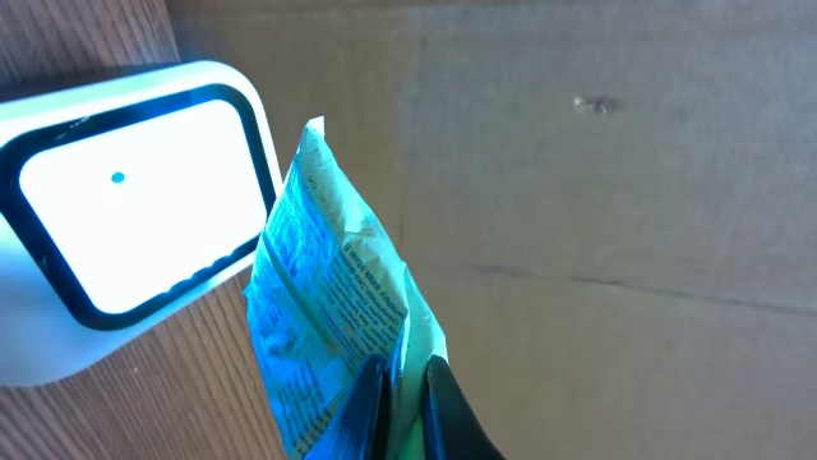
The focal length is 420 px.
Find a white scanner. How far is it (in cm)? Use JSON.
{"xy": [141, 173], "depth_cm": 14.3}
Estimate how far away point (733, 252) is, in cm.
21.0
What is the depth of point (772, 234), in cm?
20.1
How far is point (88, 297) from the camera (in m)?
0.14
